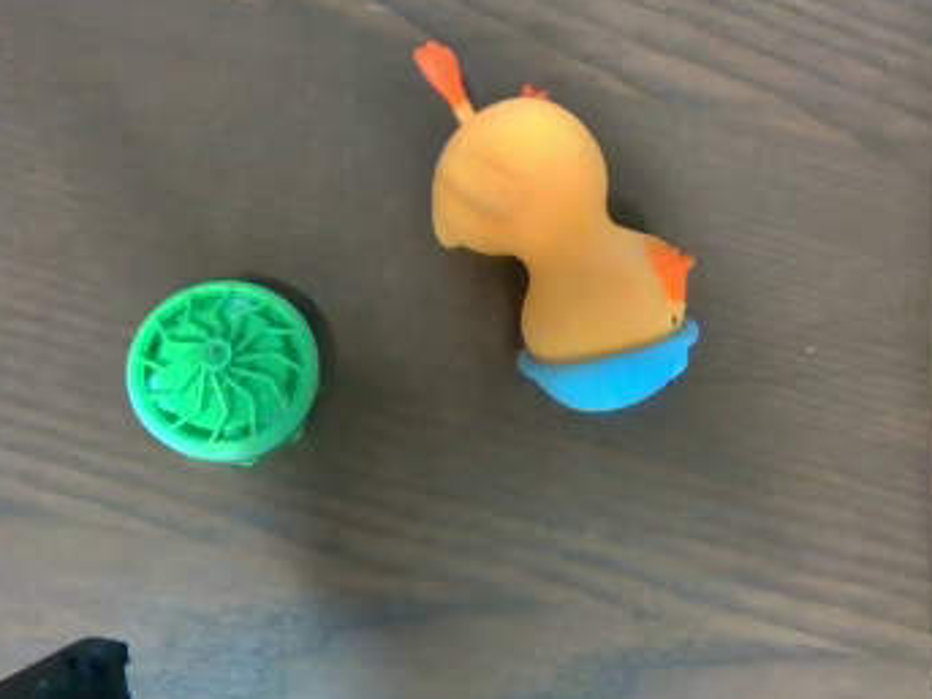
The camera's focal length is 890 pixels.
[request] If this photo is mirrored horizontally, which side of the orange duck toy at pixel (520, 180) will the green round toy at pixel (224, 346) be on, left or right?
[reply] Right.
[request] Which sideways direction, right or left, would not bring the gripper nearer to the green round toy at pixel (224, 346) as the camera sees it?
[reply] Right.
